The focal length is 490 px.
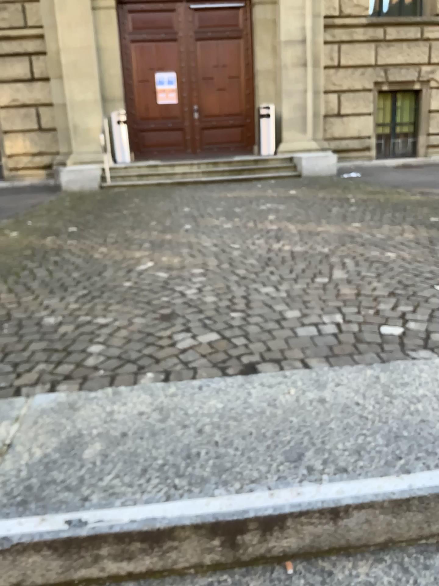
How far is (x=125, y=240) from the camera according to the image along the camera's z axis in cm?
439

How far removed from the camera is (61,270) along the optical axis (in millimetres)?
3576

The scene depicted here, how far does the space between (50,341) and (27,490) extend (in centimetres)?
107

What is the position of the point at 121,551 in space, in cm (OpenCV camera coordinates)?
(-23, 63, 117)

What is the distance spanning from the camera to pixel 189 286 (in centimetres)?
299

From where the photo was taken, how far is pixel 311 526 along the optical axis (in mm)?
1199

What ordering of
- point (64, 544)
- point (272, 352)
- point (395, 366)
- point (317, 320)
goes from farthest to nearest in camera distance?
point (317, 320) → point (272, 352) → point (395, 366) → point (64, 544)

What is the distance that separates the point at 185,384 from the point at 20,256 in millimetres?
2828

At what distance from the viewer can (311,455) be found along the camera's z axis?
1.35m

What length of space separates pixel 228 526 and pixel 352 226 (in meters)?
3.64

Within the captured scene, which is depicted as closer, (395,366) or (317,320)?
(395,366)

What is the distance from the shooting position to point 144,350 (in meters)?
2.10

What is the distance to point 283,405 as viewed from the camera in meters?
1.62

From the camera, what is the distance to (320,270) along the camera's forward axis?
125 inches

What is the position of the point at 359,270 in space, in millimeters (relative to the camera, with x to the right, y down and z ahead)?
(886, -104, 3113)

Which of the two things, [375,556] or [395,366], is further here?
[395,366]

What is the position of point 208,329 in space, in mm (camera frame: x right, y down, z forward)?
(-49, 200, 2289)

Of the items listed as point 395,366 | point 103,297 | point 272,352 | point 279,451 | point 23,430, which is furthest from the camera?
point 103,297

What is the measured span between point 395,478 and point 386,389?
0.46 m

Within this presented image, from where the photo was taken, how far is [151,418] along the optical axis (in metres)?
1.58

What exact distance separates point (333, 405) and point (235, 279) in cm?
156

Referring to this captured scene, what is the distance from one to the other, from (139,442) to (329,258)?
231cm

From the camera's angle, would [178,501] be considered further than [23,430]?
No
